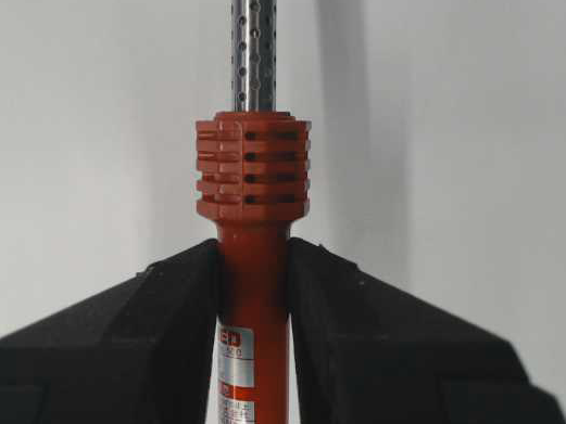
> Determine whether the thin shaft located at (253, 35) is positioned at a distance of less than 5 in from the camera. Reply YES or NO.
NO
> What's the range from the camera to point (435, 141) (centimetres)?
21 cm
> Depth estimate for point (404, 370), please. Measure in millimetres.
80 mm
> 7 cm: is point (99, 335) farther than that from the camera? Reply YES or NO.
YES
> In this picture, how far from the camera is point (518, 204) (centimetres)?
22 cm
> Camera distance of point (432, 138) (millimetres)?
210 mm
